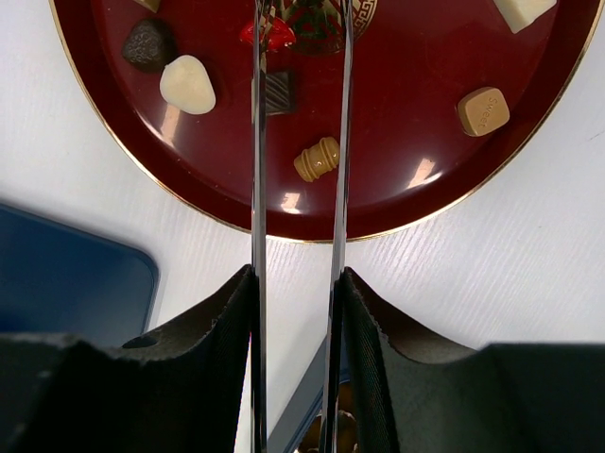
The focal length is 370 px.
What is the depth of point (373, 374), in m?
0.077
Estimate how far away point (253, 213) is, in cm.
25.6
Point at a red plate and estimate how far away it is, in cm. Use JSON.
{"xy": [427, 52], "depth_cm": 22.4}
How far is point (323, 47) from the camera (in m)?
0.226
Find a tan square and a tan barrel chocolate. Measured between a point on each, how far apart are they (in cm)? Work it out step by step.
Tan square: at (484, 112), depth ≈ 22.3 cm
Tan barrel chocolate: at (316, 160), depth ≈ 23.4 cm
Offset in the image plane ≈ 10.6 cm
Depth offset = 23.4 - 22.3 = 1.1 cm
Total distance = √(offset in the image plane² + depth offset²) = √(10.6² + 1.1²) = 10.7 cm
